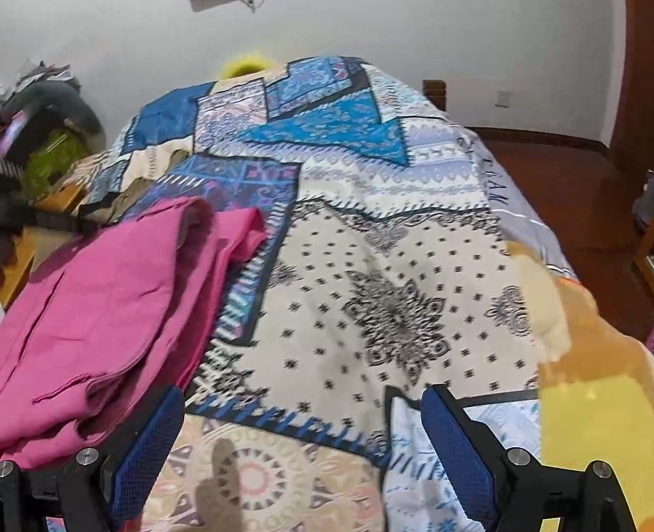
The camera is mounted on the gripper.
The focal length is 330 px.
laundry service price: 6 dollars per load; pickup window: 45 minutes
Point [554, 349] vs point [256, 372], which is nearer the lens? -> Point [256, 372].
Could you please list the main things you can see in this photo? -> I can see a bed with a patchwork-patterned cover, a folded pink garment or cloth, two black gripper fingers with blue pads, a pale wall with an outlet or switch plate, and a reddish-brown floor.
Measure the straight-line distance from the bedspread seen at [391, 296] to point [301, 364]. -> 0.122 m.
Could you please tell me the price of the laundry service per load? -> The laundry service costs 6 dollars per load.
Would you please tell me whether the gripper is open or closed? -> The gripper is open, with a wide gap between its two fingers.
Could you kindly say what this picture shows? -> It shows a gripper's view over a bed with a patchwork-patterned cover, with a folded pink garment or cloth lying on the left and a plain pale wall behind.
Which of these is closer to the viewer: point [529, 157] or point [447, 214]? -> Point [447, 214].
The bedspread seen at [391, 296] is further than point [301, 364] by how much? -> 0.097 m.
